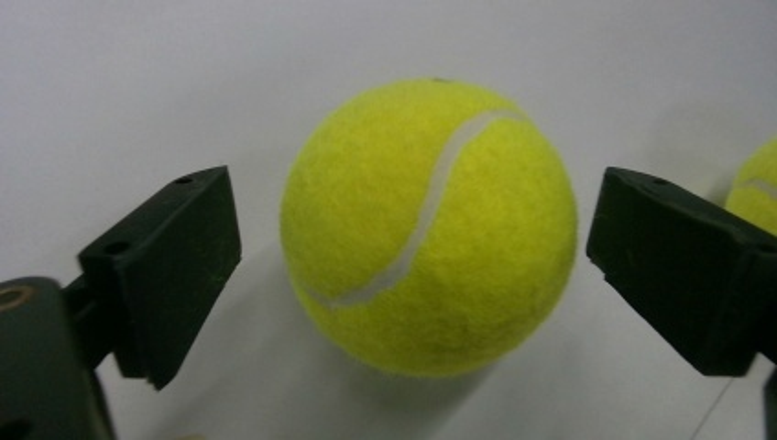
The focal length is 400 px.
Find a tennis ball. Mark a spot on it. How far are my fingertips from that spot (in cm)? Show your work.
Where the fingertips would meet: pixel (405, 202), depth ≈ 10.8 cm
Tennis ball: pixel (429, 219), depth ≈ 6.3 cm
Ahead = object depth - fingertip depth = 6.3 - 10.8 = -4.5 cm
Right of the fingertips ≈ 0.2 cm
Down from the fingertips ≈ 0.4 cm
Distance = sqrt(ahead^2 + right^2 + down^2) = sqrt((-4.5)^2 + 0.2^2 + 0.4^2) = 4.5 cm
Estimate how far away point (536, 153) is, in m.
0.071
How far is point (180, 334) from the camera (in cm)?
7.4
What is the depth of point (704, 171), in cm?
15.8
